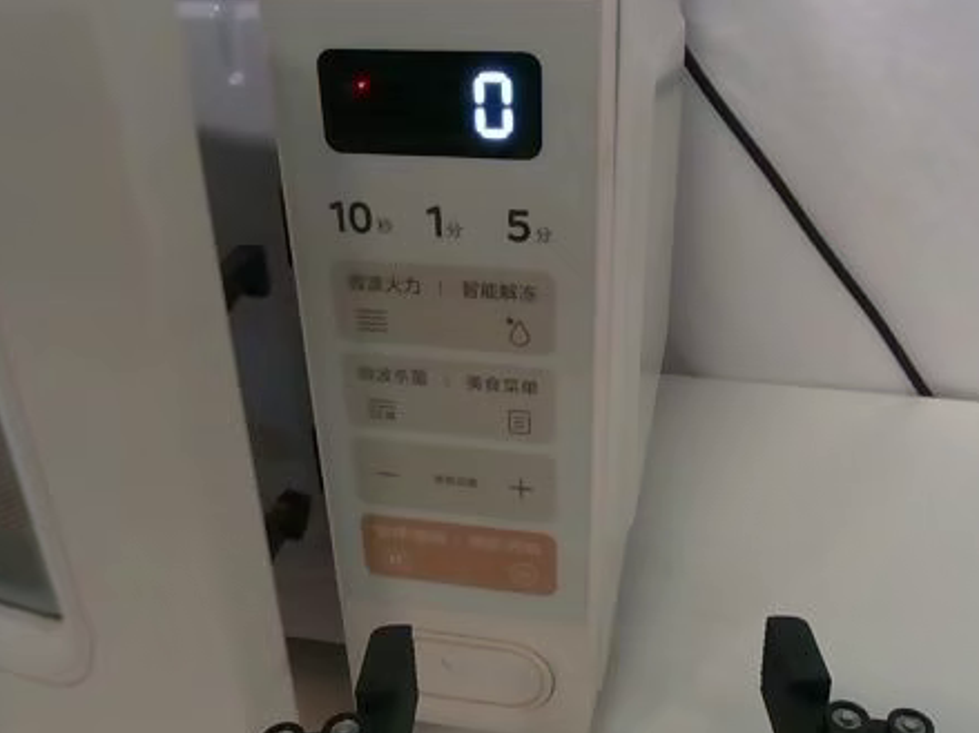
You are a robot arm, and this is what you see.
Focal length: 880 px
the display width estimate: 2.3 centimeters
lens-to-wide cream button distance: 28.0 centimeters
the orange-red key longest dimension: 5.8 centimeters
estimated 3D distance, the orange-red key at (460,555) to the display at (427,103): 13.0 centimeters
real length of the display: 5.2 centimeters
